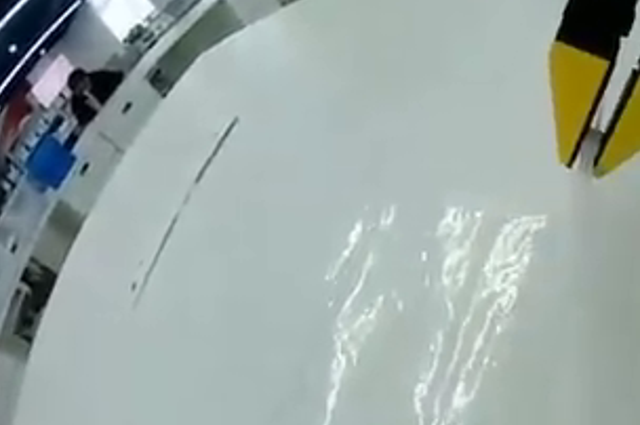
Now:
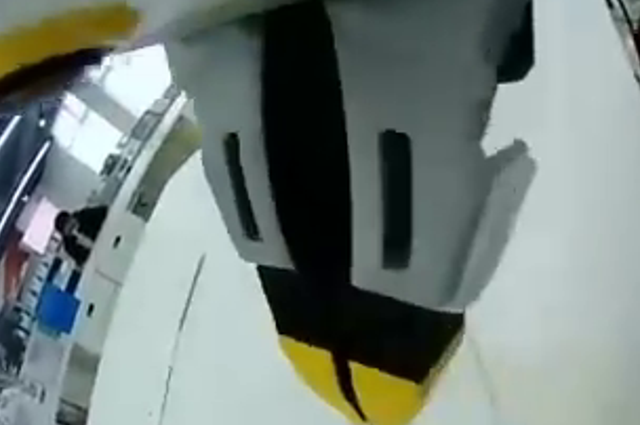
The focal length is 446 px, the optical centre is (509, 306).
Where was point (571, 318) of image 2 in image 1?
[625, 233]
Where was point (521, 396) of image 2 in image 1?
[567, 288]
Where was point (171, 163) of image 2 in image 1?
[203, 41]
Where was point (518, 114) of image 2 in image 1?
hidden
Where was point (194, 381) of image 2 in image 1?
[200, 237]
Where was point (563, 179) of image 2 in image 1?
hidden
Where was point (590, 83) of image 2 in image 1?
out of view
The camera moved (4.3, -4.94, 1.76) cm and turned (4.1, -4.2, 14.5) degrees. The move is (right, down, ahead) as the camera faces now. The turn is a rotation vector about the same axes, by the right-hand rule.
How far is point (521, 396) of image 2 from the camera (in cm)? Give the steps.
In image 1: (567, 288)
Lens distortion: small
Corrected for the turn = (567, 288) rotated by (-4.1, 4.2, -14.5) degrees = (598, 301)
Parallax in y = 301 - 396 = -95 px
Pixels from centre = 301 - 306 = -5 px
Depth = (focal length · move down - pixels from centre · move ahead) / parallax = (446 · (-4.94) - (-5) · 1.76) / (-95) = (-2203.24 - (-8.8)) / (-95) = -2194.44 / (-95) = 23.1 cm
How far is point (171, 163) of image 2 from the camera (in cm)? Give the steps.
In image 1: (203, 41)
Lens distortion: too large to triangulate
Depth ≈ 216.1 cm
